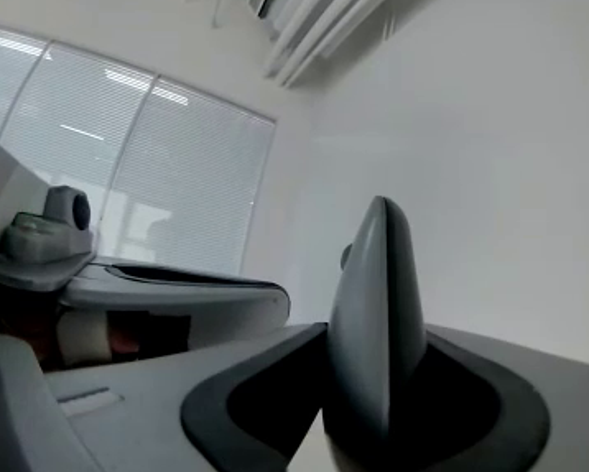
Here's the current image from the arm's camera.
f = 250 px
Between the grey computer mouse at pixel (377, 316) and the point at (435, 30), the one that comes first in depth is the grey computer mouse at pixel (377, 316).
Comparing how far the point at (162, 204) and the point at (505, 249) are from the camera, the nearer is the point at (505, 249).
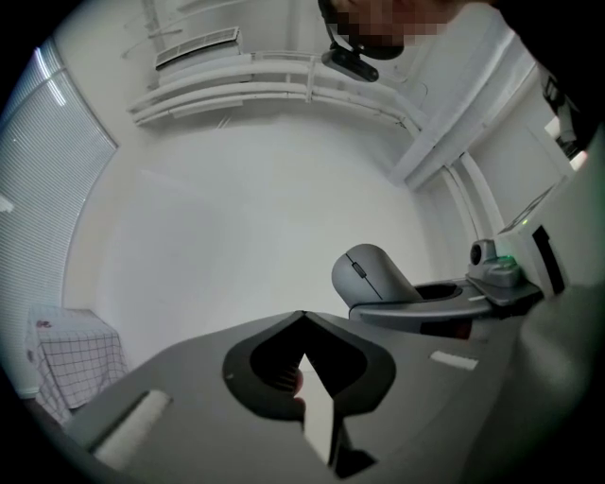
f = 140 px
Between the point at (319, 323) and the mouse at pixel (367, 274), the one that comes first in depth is the point at (319, 323).
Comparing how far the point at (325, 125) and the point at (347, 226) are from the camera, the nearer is the point at (347, 226).
